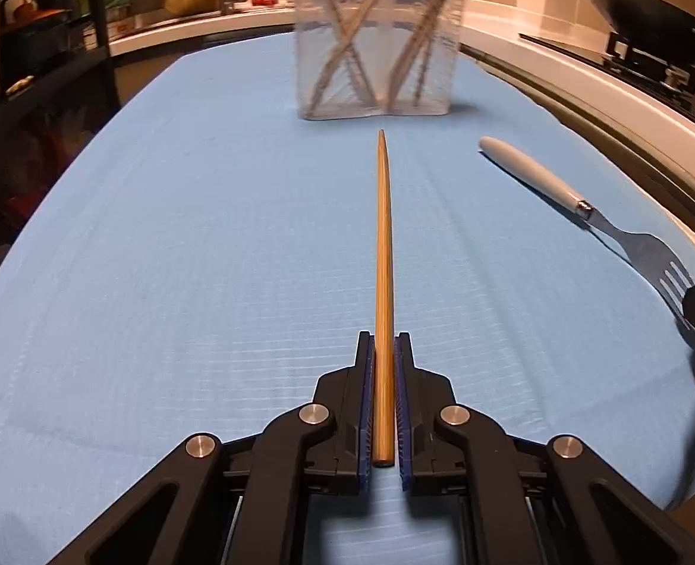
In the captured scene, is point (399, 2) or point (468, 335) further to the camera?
point (399, 2)

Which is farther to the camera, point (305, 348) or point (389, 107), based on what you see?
point (389, 107)

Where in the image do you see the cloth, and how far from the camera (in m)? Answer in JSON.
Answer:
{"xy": [147, 282], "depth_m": 0.161}

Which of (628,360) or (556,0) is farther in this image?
(556,0)

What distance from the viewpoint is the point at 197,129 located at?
0.290m

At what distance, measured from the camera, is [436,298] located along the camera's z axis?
154 millimetres

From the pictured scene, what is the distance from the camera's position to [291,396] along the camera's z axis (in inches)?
4.85

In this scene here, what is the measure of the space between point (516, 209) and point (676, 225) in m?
0.149

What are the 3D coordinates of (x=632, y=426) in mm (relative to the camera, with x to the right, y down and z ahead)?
(108, 60, 102)

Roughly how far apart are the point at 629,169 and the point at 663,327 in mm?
268

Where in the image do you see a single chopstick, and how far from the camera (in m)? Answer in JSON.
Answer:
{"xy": [383, 251], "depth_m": 0.171}

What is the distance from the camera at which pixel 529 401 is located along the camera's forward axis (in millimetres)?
117

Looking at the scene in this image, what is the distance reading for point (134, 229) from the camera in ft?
0.622

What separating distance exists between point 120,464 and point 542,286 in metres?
0.193

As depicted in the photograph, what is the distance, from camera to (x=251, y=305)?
152 mm

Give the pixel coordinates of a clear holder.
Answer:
[383, 37]

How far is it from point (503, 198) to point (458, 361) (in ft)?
0.412

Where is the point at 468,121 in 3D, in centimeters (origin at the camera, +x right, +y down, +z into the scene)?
(11.0, -14.8, 30.1)

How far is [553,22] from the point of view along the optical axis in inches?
31.15

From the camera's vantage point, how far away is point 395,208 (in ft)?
0.655
